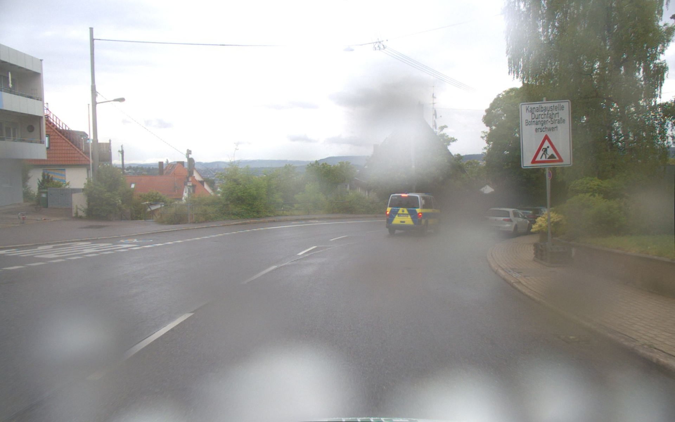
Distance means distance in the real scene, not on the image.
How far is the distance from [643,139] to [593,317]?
2733 centimetres

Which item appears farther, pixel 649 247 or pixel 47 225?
pixel 47 225

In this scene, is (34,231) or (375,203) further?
(375,203)

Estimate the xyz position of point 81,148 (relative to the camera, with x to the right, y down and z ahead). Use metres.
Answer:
(-25.08, -5.39, 54.31)

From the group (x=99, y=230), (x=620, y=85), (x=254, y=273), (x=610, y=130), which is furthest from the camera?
(x=610, y=130)

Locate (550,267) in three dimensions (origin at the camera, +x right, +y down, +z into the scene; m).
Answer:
(5.01, 1.39, 13.71)

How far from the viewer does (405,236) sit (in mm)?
27447

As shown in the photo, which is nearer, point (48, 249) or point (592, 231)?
point (592, 231)

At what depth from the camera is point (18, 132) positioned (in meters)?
38.7

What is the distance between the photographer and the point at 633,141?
3114cm

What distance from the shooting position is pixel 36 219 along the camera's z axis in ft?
101

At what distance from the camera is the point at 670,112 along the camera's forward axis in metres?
31.7

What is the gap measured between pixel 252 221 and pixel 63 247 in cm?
1431

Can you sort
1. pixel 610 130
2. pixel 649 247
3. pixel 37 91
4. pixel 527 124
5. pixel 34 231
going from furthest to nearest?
pixel 37 91, pixel 610 130, pixel 34 231, pixel 527 124, pixel 649 247

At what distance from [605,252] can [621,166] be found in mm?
20756

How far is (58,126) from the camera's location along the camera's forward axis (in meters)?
52.8

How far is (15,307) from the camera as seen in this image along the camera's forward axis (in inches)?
328

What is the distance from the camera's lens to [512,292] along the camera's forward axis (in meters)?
10.8

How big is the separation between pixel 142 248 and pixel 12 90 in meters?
23.6

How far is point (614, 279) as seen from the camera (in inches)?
432

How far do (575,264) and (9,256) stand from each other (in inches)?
568

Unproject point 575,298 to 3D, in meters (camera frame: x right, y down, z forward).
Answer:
(3.89, 1.45, 9.50)

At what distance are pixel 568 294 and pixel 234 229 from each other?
66.3 feet
